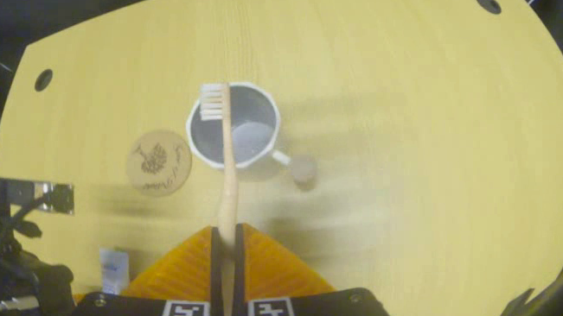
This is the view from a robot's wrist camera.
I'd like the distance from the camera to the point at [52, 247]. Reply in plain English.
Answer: Close to 28.8 cm.
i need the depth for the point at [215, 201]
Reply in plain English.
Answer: It's about 29.6 cm away.
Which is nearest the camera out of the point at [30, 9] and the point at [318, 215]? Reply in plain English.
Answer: Going with the point at [318, 215].
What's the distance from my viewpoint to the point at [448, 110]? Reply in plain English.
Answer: 29.6 cm, roughly.
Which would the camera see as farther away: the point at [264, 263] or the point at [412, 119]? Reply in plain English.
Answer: I think the point at [412, 119].
